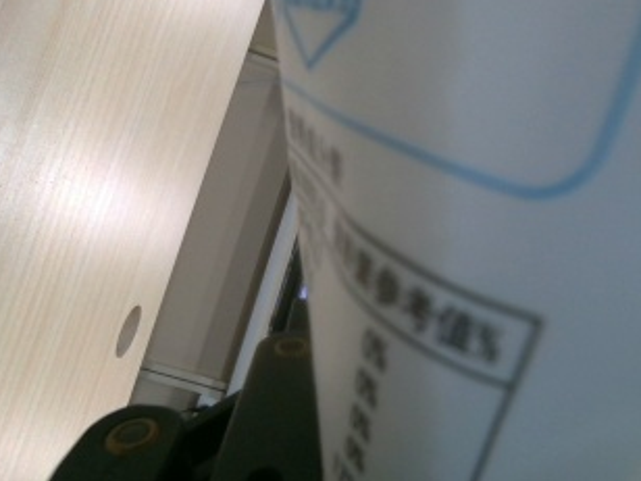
camera distance: the point at (63, 30) less than the point at (125, 257)? Yes
From where the camera is, is the point at (30, 161) the more distant one compared to the point at (204, 80)? No
in the picture how much farther away the point at (5, 375) is than the point at (1, 42)
Tell me briefly. Subtracting the depth of the point at (1, 42) from that of the point at (5, 375) gives 7.2cm.
Depth of the point at (103, 334) from the viewer? Tell me briefly. The point at (103, 334) is at a depth of 36.3cm.
Using depth, how far is the point at (204, 80) from the point at (5, 375)? Tell me briefly. The distance of the point at (204, 80) from the point at (5, 375) is about 28.5cm.
need distance the point at (63, 30) to the point at (125, 257)
Tell me briefly. Taking depth into account, the point at (63, 30) and the point at (125, 257) are 19.5cm apart.
distance from the point at (30, 161) to the point at (1, 42)? Tell me briefly. The distance of the point at (30, 161) from the point at (1, 42) is about 5.4cm.
